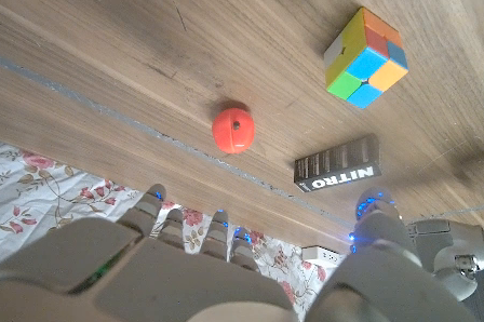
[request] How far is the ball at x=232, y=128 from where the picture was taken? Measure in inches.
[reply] about 12 in
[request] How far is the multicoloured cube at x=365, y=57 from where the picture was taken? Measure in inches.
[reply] about 8 in
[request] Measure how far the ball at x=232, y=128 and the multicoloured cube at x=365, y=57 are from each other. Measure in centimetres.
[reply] about 16 cm
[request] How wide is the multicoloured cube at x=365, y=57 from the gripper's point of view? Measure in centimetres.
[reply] about 7 cm
